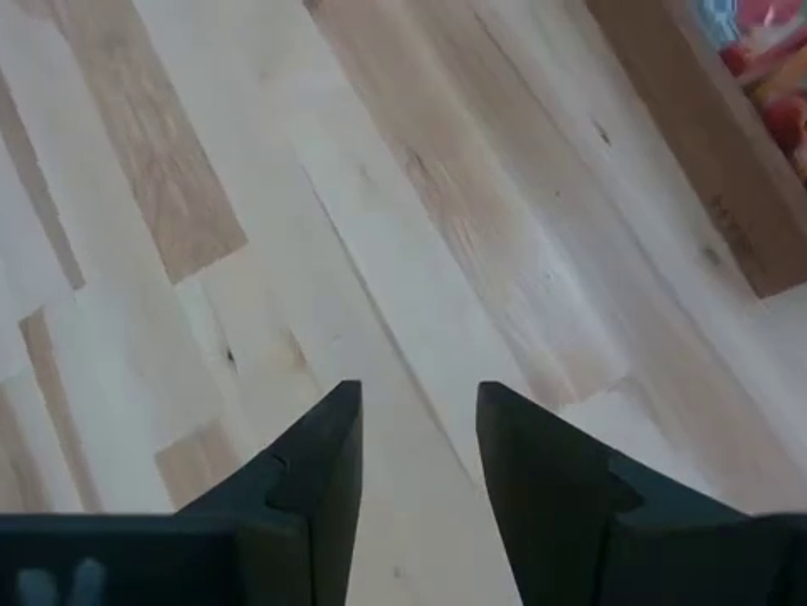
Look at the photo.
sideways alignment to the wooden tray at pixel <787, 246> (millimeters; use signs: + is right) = 158
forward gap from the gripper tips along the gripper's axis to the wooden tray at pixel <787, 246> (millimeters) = 117
